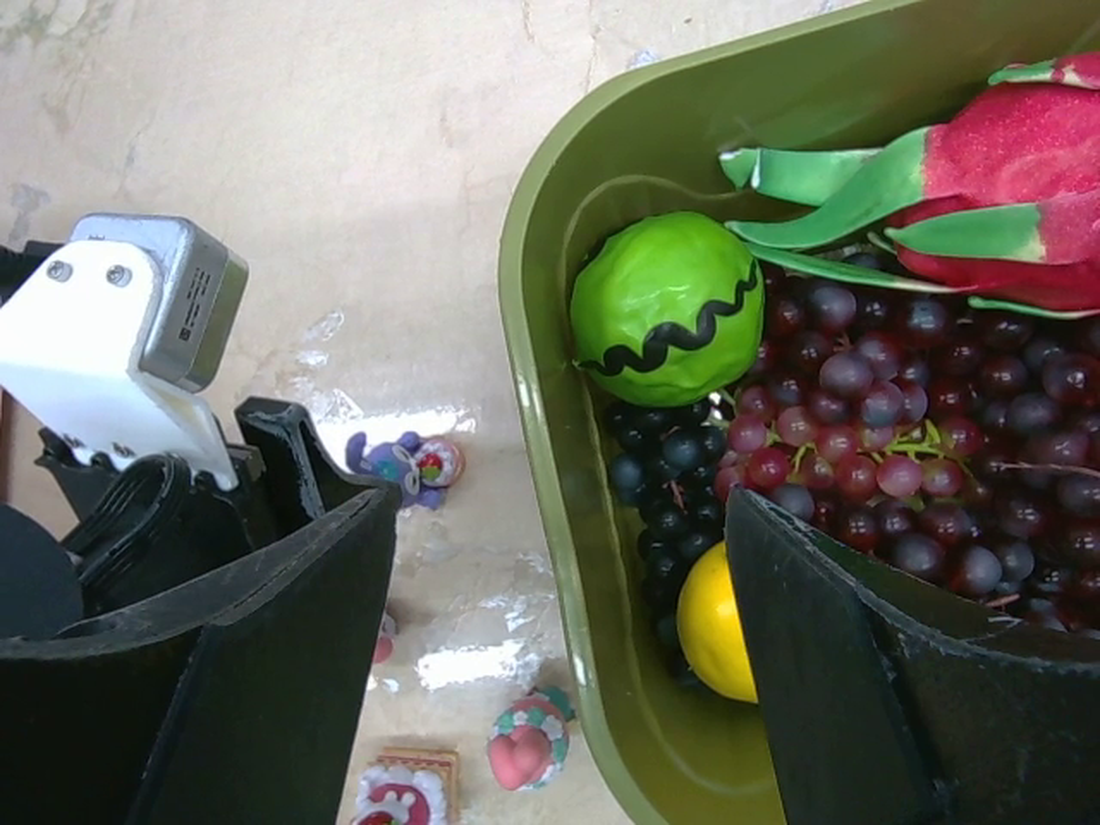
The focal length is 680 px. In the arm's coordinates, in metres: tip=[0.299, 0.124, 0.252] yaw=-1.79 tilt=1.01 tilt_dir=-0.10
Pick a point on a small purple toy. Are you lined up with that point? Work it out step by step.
Small purple toy: at (421, 464)
Where the gripper would land if lowered straight down: (632, 507)
Error right in the picture ≈ -0.120 m
Error up in the picture ≈ 0.022 m
Picture right, in the arm's axes = (cos(yaw), sin(yaw)) = (cos(-1.79), sin(-1.79)) = (-0.217, -0.976)
Picture up, in the arm's axes = (-sin(yaw), cos(yaw)) = (0.976, -0.217)
Move = error right * picture right + error up * picture up = -0.120 * (-0.217, -0.976) + 0.022 * (0.976, -0.217) = (0.048, 0.112) m
Target = tip + move = (0.299, 0.124) + (0.048, 0.112) = (0.347, 0.236) m
Length of the move = sqrt(0.048^2 + 0.112^2) = 0.122 m
Lined up (within 0.02 m)? 0.122 >= 0.02, so no
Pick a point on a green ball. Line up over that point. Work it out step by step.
Green ball: at (666, 310)
Where the gripper would land if lowered straight down: (632, 507)
Error right in the picture ≈ 0.021 m
Error up in the picture ≈ 0.072 m
Picture right, in the arm's axes = (cos(yaw), sin(yaw)) = (cos(-1.79), sin(-1.79)) = (-0.217, -0.976)
Picture up, in the arm's axes = (-sin(yaw), cos(yaw)) = (0.976, -0.217)
Move = error right * picture right + error up * picture up = 0.021 * (-0.217, -0.976) + 0.072 * (0.976, -0.217) = (0.066, -0.036) m
Target = tip + move = (0.299, 0.124) + (0.066, -0.036) = (0.365, 0.088) m
Length of the move = sqrt(0.066^2 + (-0.036)^2) = 0.075 m
Lined up already (within 0.02 m)? 0.075 >= 0.02, so no
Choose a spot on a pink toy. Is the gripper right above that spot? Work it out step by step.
Pink toy: at (528, 746)
Where the gripper would land if lowered straight down: (632, 507)
Error right in the picture ≈ -0.051 m
Error up in the picture ≈ -0.115 m
Picture right, in the arm's axes = (cos(yaw), sin(yaw)) = (cos(-1.79), sin(-1.79)) = (-0.217, -0.976)
Picture up, in the arm's axes = (-sin(yaw), cos(yaw)) = (0.976, -0.217)
Move = error right * picture right + error up * picture up = -0.051 * (-0.217, -0.976) + (-0.115) * (0.976, -0.217) = (-0.101, 0.075) m
Target = tip + move = (0.299, 0.124) + (-0.101, 0.075) = (0.198, 0.199) m
Length of the move = sqrt((-0.101)^2 + 0.075^2) = 0.126 m
Lined up (within 0.02 m)? 0.126 >= 0.02, so no
